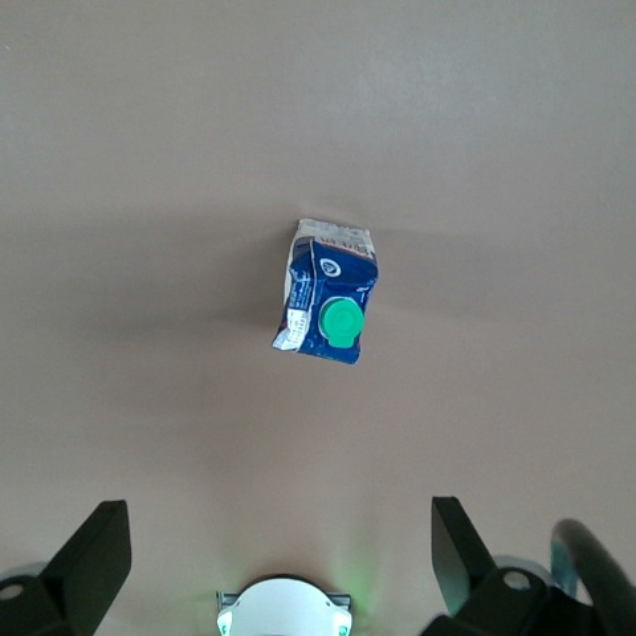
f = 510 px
Determine, in the wrist camera frame, whether the TCP must shift up or down to point straight at the green cap seen at (326, 309). Reply in plain English.
Up, in the camera frame.
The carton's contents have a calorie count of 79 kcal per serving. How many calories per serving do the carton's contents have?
79 kcal
Robot self-check: advance 0.13 meters in gripper direction; still short of the green cap seen at (326, 309)? True or false?
True
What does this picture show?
It shows a small drink-style carton on a plain surface, seen from above by a camera mounted near a gripper.
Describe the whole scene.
A blue and white carton with a green cap is on a plain, pale surface, with soft shadows on both sides of it. Two dark gripper fingers reach in from the bottom corners, and a white rounded part with a faint green glow sits between them at the bottom edge. A dark curved cable or tube is also visible at the lower right.
I need to center on the green cap seen at (326, 309). Shift left or right? Reply in plain English.
Hmm, right.
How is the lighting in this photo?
The lighting is soft and somewhat dim, with blurry shadows.
